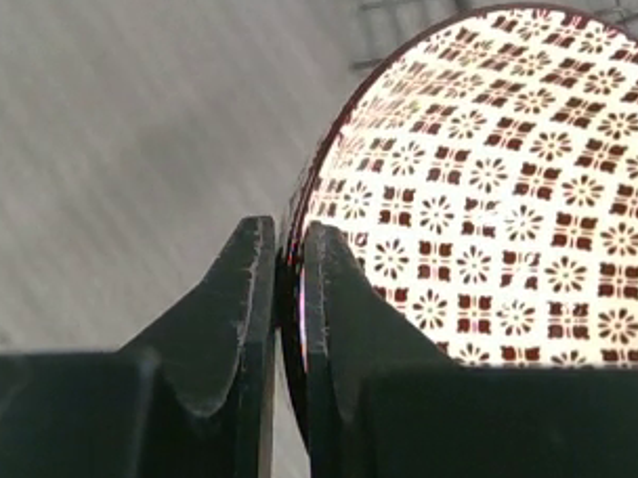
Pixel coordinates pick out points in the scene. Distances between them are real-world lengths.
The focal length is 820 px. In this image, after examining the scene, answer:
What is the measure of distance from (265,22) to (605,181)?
0.212 metres

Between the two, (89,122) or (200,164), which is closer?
(89,122)

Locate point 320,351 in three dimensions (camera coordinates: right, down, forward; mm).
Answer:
(0, 12, 91)

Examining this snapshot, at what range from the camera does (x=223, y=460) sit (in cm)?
7.0

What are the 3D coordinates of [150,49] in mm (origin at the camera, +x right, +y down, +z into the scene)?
(-71, -80, 340)

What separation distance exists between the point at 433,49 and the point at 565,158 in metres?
0.049

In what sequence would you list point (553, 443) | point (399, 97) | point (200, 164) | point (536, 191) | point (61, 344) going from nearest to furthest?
1. point (553, 443)
2. point (399, 97)
3. point (536, 191)
4. point (61, 344)
5. point (200, 164)

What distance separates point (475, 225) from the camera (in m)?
0.206

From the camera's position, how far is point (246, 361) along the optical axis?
0.090 m

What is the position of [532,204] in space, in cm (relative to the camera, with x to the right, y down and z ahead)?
(5.2, -0.9, 20.3)

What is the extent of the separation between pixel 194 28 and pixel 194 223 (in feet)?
0.277

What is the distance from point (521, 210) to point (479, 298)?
0.024m

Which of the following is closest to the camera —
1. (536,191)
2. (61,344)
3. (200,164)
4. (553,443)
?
(553,443)

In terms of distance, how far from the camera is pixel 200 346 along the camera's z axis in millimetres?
87

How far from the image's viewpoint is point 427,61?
171mm

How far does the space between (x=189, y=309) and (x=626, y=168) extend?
0.423 feet

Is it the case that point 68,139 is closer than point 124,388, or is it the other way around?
point 124,388

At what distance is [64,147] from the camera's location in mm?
322

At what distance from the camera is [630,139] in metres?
0.187

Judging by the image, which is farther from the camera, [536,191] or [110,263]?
[110,263]

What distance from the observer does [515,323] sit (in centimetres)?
20.8

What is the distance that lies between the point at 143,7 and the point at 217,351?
0.282 m

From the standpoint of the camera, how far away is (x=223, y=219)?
35.6 cm
